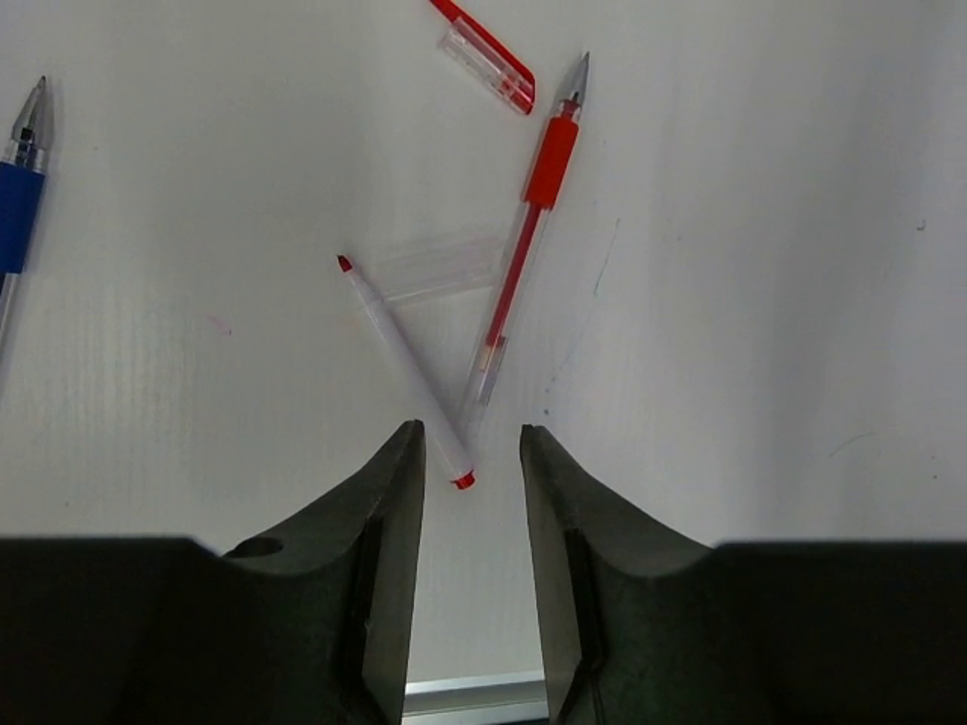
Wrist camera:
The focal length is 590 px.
Please determine whether the white-barrelled pen near (444, 438) is within 14 centimetres of the gripper's fingertips in straight-line distance. Yes.
Right or left? Which way must the blue pen near (24, 154) be moved for it to appear horizontally centred in the photo? right
